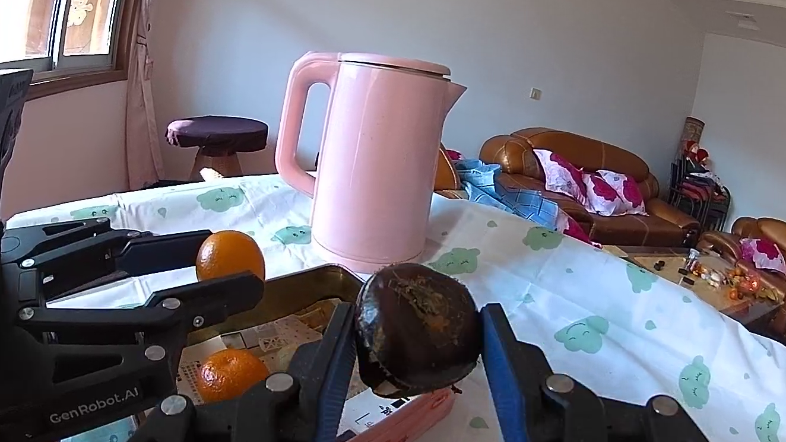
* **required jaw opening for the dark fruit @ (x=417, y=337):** 38mm.
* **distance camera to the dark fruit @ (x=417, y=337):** 100mm.
